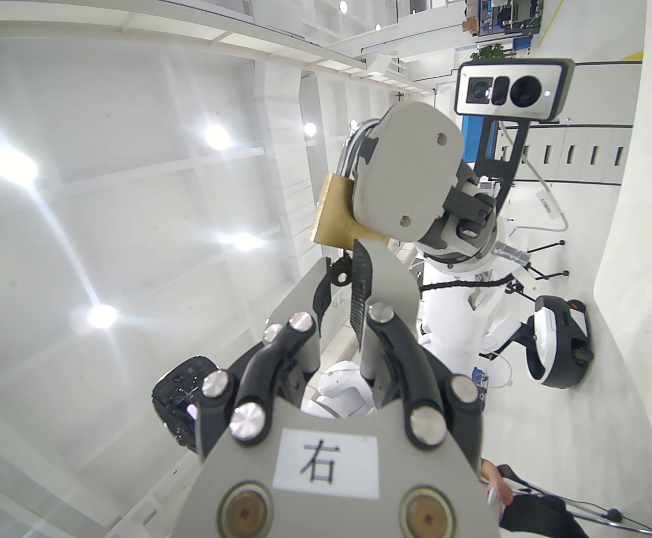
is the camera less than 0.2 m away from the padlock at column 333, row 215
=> Yes.
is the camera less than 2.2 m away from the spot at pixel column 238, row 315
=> No.
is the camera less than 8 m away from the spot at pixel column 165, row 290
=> Yes.
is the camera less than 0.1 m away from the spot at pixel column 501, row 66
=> No.
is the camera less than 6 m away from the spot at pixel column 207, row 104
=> Yes.
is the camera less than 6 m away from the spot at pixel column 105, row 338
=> Yes.
